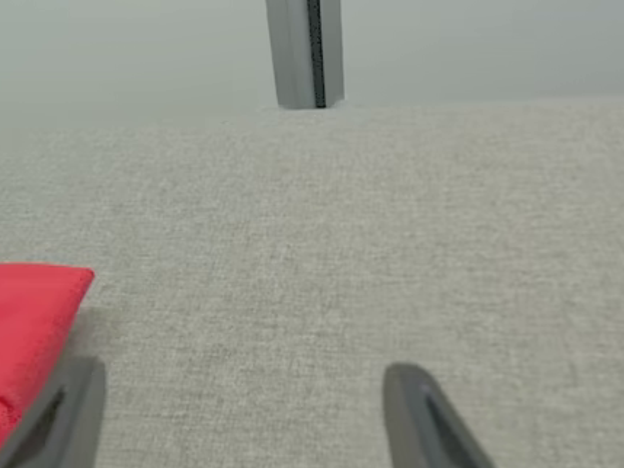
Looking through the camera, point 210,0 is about 0.668 m away.
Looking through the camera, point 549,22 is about 0.655 m away.
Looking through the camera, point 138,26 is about 0.683 m away.
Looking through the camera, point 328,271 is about 0.252 m away.
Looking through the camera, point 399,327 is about 0.222 m away.
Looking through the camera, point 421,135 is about 0.358 m away.
